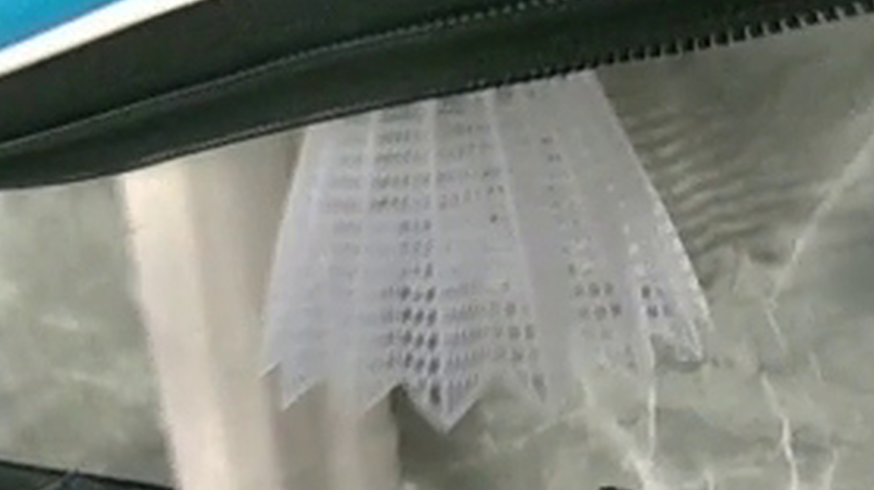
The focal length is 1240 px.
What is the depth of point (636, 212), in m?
0.17
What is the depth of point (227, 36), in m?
0.13
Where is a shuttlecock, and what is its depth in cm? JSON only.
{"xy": [416, 212], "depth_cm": 15.2}
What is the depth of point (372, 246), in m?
0.16
